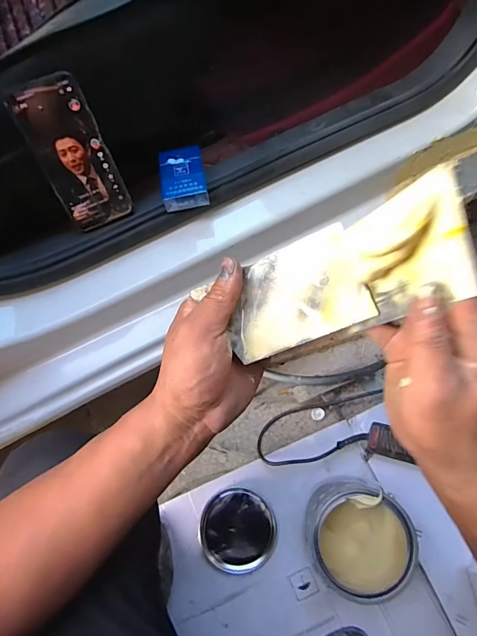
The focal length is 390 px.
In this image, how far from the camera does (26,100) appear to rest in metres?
0.406

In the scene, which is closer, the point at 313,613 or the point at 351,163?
the point at 351,163

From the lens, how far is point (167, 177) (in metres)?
0.501

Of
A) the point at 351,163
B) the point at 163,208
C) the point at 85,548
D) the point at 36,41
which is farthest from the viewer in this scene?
the point at 351,163

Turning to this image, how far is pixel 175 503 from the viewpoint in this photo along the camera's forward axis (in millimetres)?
719

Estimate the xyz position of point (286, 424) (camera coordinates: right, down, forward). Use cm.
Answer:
(9.4, 20.9, 77.3)

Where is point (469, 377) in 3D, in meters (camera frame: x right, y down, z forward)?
(0.144, 0.037, 0.245)

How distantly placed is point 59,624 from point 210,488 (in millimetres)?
408

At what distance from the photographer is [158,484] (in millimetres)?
319

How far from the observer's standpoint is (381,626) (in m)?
0.647

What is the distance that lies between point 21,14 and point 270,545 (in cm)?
90.0

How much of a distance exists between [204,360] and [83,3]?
398mm

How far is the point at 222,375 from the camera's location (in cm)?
30.2

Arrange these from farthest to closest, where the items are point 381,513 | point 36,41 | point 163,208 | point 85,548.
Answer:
point 381,513, point 163,208, point 36,41, point 85,548

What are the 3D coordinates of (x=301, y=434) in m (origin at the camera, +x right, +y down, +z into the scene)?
(0.123, 0.226, 0.765)

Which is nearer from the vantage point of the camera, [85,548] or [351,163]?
[85,548]

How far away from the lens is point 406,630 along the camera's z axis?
0.641 m

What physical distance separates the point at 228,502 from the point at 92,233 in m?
0.521

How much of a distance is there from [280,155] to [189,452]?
40.1 centimetres

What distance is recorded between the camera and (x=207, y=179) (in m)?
0.513

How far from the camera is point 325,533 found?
642 mm

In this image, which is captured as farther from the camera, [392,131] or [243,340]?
[392,131]

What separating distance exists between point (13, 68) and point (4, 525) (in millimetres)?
425
